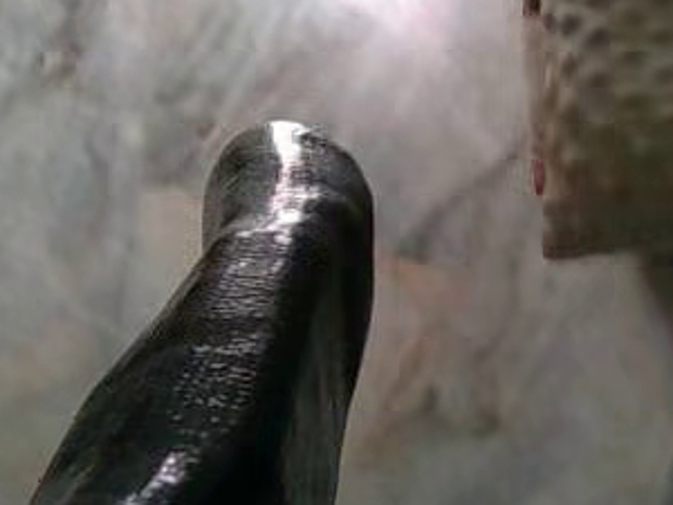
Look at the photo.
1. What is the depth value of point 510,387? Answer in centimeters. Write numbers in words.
sixty-nine centimetres
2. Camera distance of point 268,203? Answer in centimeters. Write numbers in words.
nine centimetres
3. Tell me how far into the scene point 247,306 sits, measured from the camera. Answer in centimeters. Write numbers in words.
seven centimetres
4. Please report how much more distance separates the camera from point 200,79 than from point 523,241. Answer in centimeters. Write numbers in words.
twenty-three centimetres
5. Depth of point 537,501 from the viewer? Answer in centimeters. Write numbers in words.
sixty-three centimetres
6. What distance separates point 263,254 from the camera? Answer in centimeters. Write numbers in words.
eight centimetres
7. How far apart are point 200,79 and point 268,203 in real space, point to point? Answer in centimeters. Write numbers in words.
ninety-four centimetres
